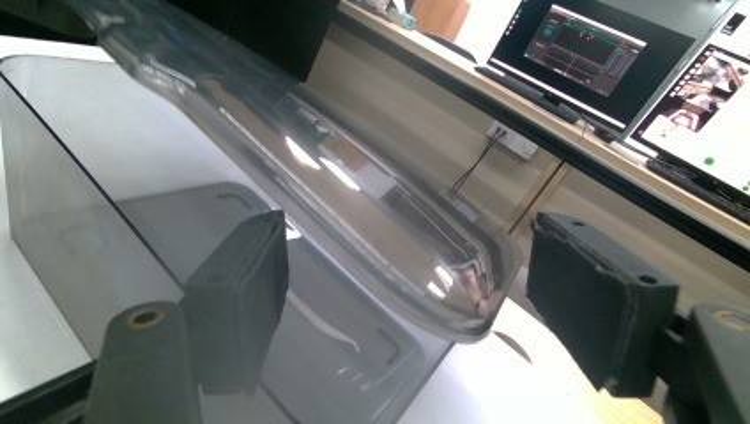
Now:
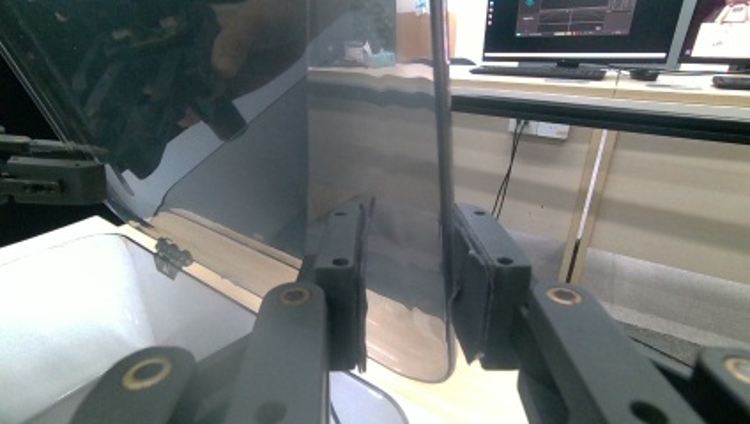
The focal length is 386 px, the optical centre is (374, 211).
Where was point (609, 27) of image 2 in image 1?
[596, 84]
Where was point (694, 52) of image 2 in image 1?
[644, 134]
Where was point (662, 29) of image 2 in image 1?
[631, 105]
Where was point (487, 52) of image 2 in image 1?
[494, 57]
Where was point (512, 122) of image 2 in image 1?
[493, 127]
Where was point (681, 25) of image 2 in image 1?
[645, 109]
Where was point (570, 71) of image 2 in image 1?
[552, 106]
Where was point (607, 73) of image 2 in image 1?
[578, 121]
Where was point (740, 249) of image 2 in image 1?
hidden
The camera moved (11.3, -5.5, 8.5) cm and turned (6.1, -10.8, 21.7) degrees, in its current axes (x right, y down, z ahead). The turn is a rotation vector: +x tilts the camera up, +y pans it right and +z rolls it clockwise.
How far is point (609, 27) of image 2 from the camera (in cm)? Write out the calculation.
In image 1: (596, 84)
Lens distortion: small
Corrected for the turn = (596, 84) rotated by (-6.1, 10.8, -21.7) degrees = (627, 23)
Shift in x = 627 − 609 = 18 px
Pixels from centre = 627 − 374 = 253 px
Depth = (focal length × move right − pixels from centre × move ahead) ÷ shift = (386 × 11.3 − 253 × 8.5) ÷ 18 = (4361.8 − 2150.5) ÷ 18 = 2211.3 ÷ 18 = 122.9 cm
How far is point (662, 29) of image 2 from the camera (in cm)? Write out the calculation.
In image 1: (631, 105)
Lens distortion: small
Corrected for the turn = (631, 105) rotated by (-6.1, 10.8, -21.7) degrees = (677, 25)
Shift in x = 677 − 662 = 15 px
Pixels from centre = 677 − 374 = 303 px
Depth = (focal length × move right − pixels from centre × move ahead) ÷ shift = (386 × 11.3 − 303 × 8.5) ÷ 15 = (4361.8 − 2575.5) ÷ 15 = 1786.3 ÷ 15 = 119.1 cm
